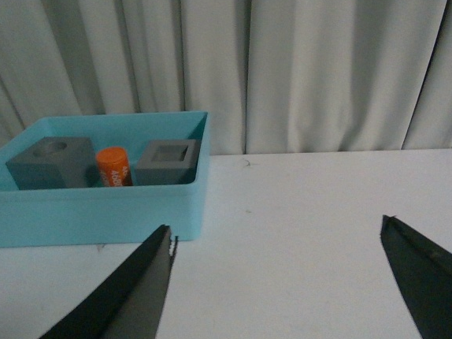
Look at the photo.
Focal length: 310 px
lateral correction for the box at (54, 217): left
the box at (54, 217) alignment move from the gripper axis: 250 mm to the left, 202 mm down
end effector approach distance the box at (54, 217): 237 mm
